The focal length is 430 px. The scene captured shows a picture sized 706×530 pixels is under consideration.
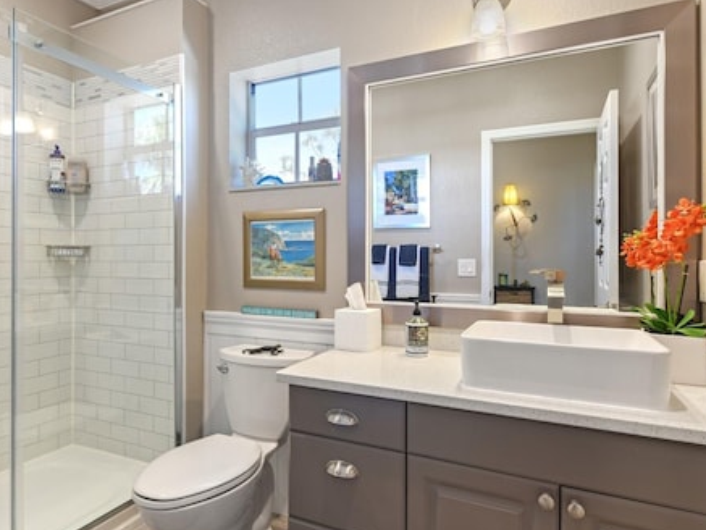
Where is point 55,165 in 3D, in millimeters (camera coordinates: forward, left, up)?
(2233, 1565, 522)

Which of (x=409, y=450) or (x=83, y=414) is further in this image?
(x=83, y=414)

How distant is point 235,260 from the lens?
221 centimetres

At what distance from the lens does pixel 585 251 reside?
1.56 meters

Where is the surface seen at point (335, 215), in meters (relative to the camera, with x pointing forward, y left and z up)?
(1.95, 0.08, 0.22)

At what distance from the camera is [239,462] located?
4.98ft

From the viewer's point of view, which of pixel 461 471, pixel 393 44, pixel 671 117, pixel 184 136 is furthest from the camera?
pixel 184 136

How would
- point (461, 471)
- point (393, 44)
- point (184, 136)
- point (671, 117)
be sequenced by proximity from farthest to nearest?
point (184, 136), point (393, 44), point (671, 117), point (461, 471)

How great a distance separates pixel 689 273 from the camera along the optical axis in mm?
1362

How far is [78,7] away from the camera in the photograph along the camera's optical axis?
8.06 feet

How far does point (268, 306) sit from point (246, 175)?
0.67m

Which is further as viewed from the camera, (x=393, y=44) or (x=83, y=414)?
(x=83, y=414)

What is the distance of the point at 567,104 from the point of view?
1.58 meters

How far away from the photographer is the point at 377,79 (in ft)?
6.02

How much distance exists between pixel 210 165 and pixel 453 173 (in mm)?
1256

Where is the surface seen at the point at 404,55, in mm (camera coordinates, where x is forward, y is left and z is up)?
(1801, -211, 867)

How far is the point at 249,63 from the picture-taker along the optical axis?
214 centimetres

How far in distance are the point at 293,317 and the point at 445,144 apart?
1007 mm

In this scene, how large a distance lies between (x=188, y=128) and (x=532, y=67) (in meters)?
1.59

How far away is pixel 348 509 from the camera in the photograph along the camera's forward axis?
1.32 m

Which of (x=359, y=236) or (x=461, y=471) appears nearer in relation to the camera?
(x=461, y=471)

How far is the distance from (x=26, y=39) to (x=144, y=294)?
1.27m

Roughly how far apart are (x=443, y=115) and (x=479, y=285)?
2.30ft
